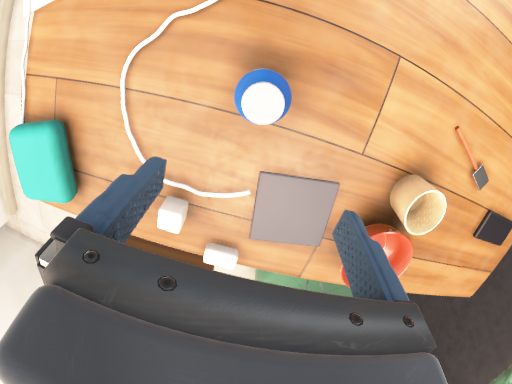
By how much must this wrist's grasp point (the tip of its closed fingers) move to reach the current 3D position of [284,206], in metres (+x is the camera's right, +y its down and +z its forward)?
(0.040, 0.016, 0.197)

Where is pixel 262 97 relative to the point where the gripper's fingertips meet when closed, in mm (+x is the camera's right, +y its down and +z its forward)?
(5, -73, 26)

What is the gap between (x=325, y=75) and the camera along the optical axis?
0.896 ft

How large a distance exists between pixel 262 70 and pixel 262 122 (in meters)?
0.056

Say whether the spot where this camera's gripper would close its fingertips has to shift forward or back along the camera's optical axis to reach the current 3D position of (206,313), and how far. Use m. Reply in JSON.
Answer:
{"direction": "back", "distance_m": 0.101}

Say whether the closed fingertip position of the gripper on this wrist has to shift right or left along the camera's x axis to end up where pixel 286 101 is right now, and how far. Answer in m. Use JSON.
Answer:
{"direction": "right", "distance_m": 0.027}

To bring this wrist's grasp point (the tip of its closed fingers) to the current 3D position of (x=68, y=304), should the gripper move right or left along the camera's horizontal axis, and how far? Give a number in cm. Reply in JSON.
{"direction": "left", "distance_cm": 3.8}

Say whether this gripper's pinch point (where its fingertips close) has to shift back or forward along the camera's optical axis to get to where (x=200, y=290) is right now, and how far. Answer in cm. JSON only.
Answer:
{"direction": "back", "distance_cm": 9.5}

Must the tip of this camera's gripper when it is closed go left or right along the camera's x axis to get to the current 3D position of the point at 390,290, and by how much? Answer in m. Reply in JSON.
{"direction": "right", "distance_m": 0.058}

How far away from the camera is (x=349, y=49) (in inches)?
10.09

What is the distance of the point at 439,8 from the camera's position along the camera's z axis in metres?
0.215

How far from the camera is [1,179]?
104.5cm

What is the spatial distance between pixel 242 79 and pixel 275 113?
53 millimetres

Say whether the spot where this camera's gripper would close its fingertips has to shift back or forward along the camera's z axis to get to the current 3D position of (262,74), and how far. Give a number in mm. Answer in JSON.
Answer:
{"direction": "forward", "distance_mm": 51}

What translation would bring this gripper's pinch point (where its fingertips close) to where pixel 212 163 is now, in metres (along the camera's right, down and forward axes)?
(-0.055, -0.041, 0.176)

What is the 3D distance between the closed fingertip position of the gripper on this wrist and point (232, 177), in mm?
188

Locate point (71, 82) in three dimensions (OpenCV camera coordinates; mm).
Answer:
(-257, -153, 273)

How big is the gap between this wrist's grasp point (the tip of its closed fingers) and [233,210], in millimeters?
211

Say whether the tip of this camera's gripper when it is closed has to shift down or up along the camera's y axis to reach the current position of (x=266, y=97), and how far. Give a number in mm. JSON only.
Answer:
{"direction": "up", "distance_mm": 73}

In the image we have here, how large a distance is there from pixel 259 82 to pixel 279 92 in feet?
0.060
